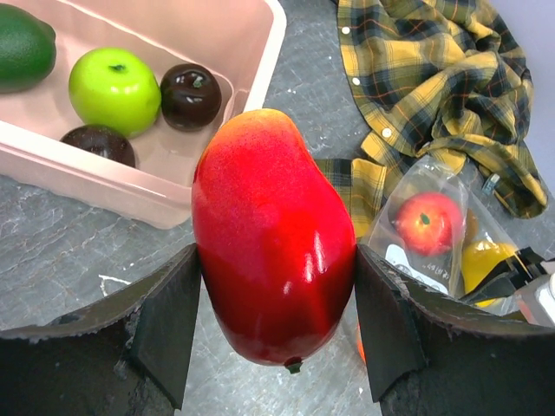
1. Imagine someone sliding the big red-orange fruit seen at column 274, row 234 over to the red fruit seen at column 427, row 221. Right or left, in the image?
Right.
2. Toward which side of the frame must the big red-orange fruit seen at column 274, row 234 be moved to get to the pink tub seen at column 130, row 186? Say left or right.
Left.
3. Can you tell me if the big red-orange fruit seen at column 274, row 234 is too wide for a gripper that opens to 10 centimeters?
No.
